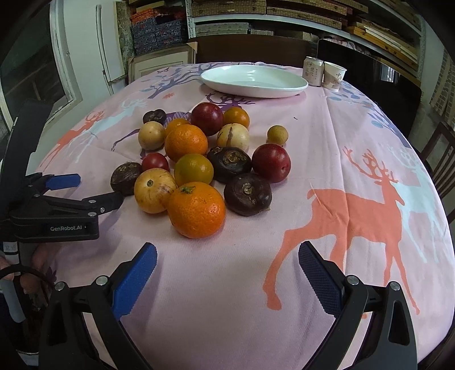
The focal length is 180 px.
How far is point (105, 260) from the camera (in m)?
0.12
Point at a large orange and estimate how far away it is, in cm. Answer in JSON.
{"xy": [196, 208], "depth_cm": 11.9}
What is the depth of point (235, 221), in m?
0.15
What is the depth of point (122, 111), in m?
0.32
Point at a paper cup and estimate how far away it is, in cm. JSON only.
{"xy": [334, 73], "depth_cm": 34.5}
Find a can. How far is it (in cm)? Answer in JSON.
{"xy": [313, 66], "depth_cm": 36.0}
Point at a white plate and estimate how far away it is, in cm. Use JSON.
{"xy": [255, 81], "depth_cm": 39.1}
